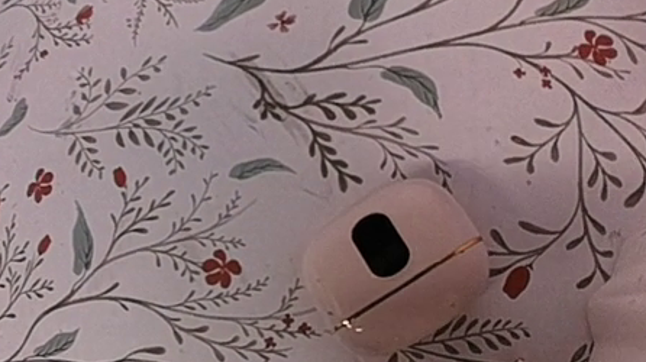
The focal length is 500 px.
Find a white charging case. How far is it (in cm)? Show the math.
Location: (397, 267)
Endpoints: (326, 315), (468, 218)
Apparent span = sqrt((468 - 326)^2 + (315 - 218)^2) = 172 px
True span: about 5.0 cm
Distance from the camera = focal length * true span / apparent span = 500 * 5.0 / 172 = 14.5 cm
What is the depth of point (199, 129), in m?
0.190
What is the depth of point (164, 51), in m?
0.204
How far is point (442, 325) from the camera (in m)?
0.138
